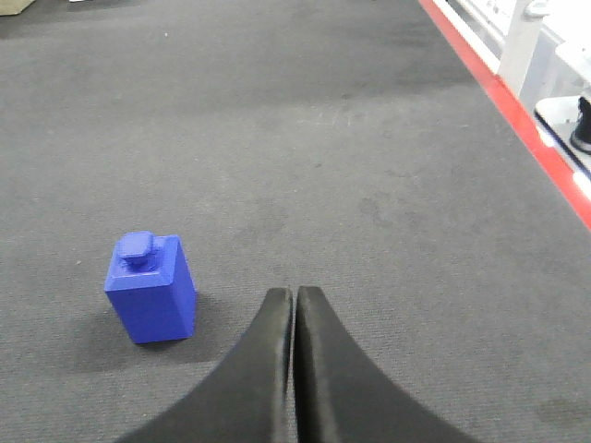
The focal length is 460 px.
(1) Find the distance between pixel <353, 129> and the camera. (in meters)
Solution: About 0.554 meters.
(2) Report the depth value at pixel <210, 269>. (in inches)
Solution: 15.8 inches or so.
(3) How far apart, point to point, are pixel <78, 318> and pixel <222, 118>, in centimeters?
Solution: Roughly 30.6 centimeters.
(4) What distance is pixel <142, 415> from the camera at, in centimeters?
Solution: Roughly 31.0 centimeters from the viewpoint.
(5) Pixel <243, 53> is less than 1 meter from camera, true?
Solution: yep
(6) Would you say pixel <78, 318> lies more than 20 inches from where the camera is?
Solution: nope
